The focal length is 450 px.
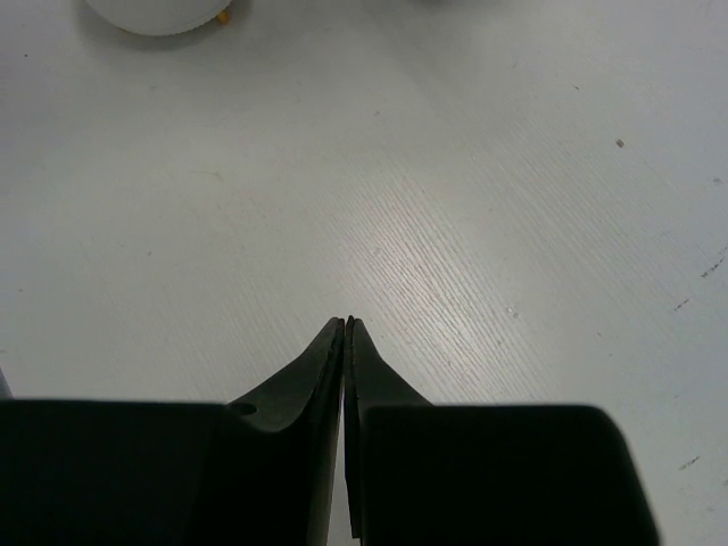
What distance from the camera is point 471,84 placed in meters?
0.35

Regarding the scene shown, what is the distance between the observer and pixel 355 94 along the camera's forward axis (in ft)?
1.17

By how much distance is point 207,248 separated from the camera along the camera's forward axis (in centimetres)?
33.4

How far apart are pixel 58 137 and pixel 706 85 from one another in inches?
20.44

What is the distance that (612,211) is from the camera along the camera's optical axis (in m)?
0.32

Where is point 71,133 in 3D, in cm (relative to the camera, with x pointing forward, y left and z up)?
(36.3, 24.2, 12.0)

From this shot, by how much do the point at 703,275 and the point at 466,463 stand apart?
14.34 inches

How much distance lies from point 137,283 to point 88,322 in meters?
0.04

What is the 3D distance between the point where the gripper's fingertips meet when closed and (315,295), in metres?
0.18

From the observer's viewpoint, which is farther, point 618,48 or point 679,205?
point 618,48

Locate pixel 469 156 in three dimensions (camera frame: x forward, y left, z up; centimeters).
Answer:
(34.0, -8.0, 9.4)

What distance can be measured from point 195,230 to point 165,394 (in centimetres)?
12.2

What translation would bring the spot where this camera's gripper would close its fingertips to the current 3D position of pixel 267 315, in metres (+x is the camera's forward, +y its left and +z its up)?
(0.172, 0.063, -0.009)

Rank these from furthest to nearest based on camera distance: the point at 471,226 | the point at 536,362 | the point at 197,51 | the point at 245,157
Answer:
the point at 197,51 > the point at 245,157 > the point at 471,226 > the point at 536,362

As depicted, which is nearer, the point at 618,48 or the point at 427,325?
the point at 427,325

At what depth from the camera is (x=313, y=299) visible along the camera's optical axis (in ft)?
1.05

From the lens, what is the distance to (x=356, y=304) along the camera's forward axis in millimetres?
319

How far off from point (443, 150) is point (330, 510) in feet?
1.03

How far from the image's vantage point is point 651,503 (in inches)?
11.04

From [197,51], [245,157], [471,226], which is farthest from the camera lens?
[197,51]

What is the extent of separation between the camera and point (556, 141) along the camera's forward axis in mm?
339

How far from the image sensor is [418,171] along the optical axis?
33.9 centimetres

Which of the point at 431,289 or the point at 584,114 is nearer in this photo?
the point at 431,289

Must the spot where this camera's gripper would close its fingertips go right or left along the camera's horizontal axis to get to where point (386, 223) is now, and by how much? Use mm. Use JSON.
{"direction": "right", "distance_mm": 22}

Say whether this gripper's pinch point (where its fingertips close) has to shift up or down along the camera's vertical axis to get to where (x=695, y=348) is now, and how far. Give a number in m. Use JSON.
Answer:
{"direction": "down", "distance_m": 0.030}

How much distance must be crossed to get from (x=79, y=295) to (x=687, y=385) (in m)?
0.44

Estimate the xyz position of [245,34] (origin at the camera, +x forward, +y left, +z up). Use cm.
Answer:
(37.5, 10.1, 20.8)
